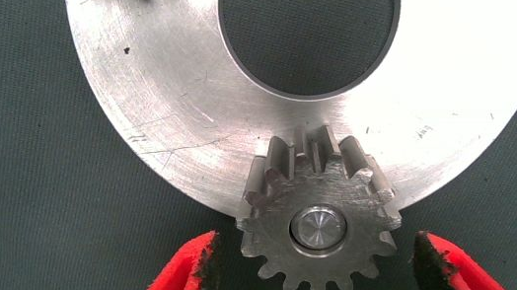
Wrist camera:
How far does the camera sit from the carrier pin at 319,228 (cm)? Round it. about 10 cm
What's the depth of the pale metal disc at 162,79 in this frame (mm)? about 114 mm
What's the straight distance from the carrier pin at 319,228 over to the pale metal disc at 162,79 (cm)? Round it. about 6 cm
